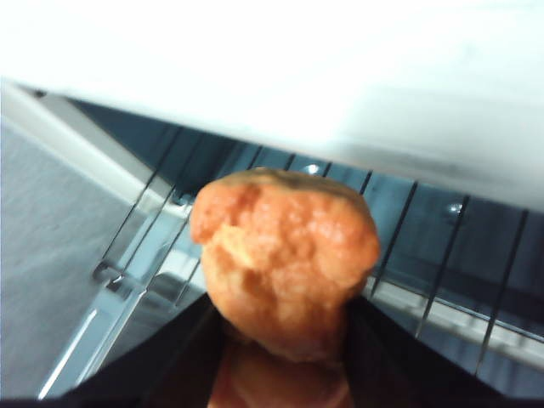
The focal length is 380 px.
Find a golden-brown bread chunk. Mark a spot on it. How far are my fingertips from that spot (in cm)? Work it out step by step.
Where the fingertips would meet: pixel (281, 294), depth ≈ 12.3 cm
Golden-brown bread chunk: pixel (287, 237), depth ≈ 8.9 cm
Ahead = object depth − fingertip depth = 8.9 − 12.3 = -3.4 cm
Right of the fingertips ≈ 0.1 cm
Down from the fingertips ≈ -2.1 cm
Distance = √(ahead² + right² + down²) = √((-3.4)² + 0.1² + (-2.1)²) = 4.0 cm
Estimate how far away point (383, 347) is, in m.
0.081
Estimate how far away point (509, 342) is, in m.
0.171
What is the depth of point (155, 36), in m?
0.093
